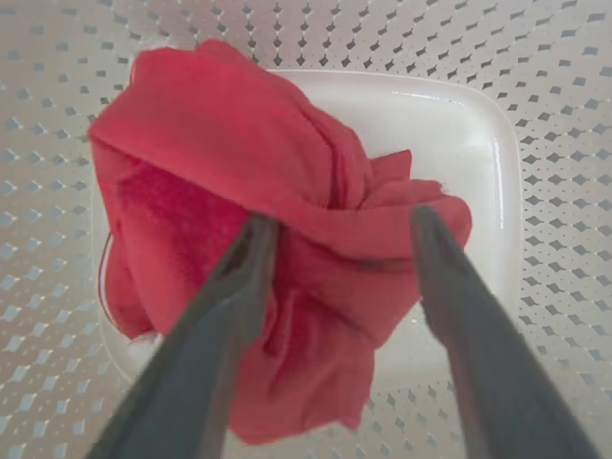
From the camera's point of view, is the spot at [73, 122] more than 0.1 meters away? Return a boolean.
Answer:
True
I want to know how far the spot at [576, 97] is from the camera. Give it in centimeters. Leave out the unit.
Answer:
19.5
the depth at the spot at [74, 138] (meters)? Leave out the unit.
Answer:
0.199
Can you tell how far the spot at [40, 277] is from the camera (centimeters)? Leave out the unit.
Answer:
19.4
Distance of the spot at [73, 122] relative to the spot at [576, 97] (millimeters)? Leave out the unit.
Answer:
243
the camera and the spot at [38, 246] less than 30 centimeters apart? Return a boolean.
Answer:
True
